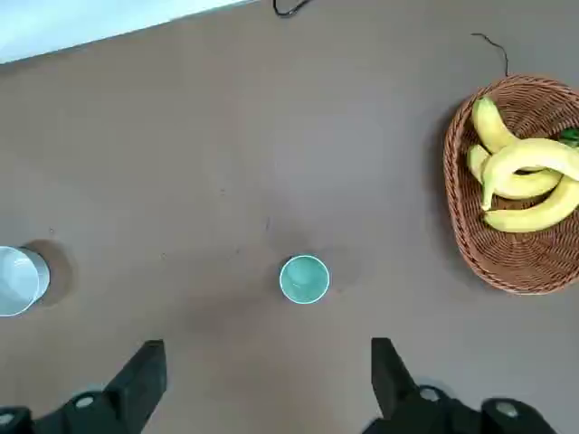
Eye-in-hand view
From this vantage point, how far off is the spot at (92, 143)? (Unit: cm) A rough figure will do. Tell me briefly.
The spot at (92, 143) lies at roughly 62 centimetres from the camera.
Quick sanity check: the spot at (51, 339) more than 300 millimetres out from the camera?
yes
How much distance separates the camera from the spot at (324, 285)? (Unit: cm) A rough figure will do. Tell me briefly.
In camera coordinates, the spot at (324, 285) has a depth of 58 centimetres.
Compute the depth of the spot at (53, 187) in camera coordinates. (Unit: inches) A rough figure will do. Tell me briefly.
The camera sees the spot at (53, 187) at a depth of 24 inches.
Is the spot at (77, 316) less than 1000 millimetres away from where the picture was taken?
yes
